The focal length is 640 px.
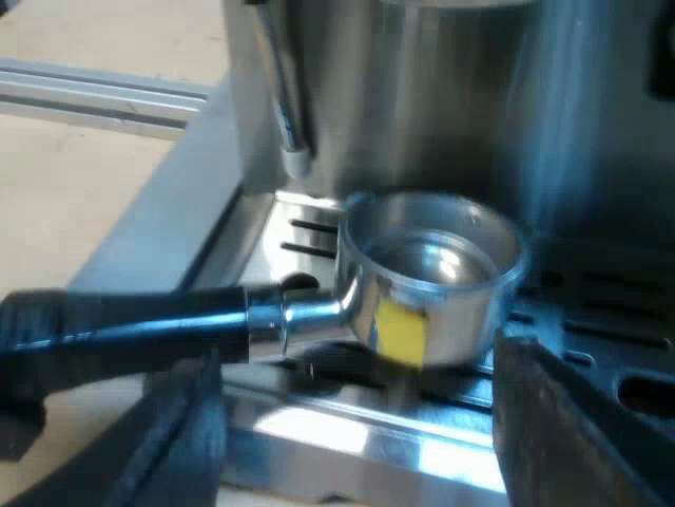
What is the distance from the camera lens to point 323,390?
0.255 metres

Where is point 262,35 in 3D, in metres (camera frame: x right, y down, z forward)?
(-0.035, -0.096, 0.270)

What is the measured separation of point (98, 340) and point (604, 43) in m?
0.207

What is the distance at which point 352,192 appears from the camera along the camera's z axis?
327 millimetres

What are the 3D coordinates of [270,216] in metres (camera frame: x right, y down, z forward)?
(-0.039, -0.025, 0.328)

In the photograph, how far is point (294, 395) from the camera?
254 millimetres

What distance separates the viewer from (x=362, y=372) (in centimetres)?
26.0

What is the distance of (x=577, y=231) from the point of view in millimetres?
305

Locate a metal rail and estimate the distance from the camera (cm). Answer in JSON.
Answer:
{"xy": [96, 95], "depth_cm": 46.0}

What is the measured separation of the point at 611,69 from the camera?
0.251m

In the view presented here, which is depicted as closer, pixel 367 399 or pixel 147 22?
pixel 367 399

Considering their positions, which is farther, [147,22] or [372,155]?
[147,22]

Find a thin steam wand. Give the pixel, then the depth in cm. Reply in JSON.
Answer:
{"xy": [280, 95], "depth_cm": 28.9}

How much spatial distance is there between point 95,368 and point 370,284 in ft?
0.277

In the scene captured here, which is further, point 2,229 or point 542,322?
point 2,229

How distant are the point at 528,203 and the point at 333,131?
9.7cm

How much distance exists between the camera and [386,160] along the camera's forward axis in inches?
12.12

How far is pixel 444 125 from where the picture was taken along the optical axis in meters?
0.286

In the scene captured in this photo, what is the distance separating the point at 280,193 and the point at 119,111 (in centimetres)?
19.1
